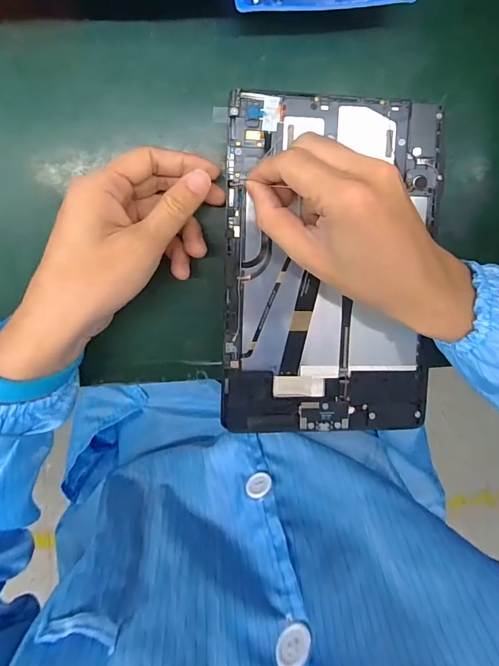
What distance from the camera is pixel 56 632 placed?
0.896 feet

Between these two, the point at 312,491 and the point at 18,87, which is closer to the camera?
the point at 18,87

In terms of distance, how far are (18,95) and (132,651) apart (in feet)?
1.132

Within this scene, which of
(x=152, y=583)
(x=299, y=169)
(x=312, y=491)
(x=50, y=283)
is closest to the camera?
(x=299, y=169)

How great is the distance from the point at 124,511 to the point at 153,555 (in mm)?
61

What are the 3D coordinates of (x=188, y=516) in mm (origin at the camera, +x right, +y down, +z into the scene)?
(-43, 130, 355)

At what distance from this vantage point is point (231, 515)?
13.51 inches

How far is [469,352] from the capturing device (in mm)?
239

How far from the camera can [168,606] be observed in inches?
11.09

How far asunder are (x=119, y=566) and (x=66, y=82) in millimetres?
333

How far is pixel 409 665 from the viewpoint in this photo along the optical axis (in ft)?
0.811

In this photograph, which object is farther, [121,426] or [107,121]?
[121,426]

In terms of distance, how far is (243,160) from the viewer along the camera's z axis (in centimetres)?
25.5

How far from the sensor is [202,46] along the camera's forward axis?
0.252 m

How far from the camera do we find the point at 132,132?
0.271 m

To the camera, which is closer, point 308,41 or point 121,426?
point 308,41

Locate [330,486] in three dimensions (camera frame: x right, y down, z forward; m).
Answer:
(0.065, 0.108, 0.336)

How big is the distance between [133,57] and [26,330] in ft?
0.639

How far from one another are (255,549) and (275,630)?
0.055 m

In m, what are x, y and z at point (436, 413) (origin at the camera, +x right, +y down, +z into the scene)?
(0.332, 0.127, 0.723)

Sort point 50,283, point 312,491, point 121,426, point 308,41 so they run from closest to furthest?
point 50,283 < point 308,41 < point 312,491 < point 121,426

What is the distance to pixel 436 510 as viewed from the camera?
1.569 ft

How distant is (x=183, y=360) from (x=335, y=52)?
0.265m
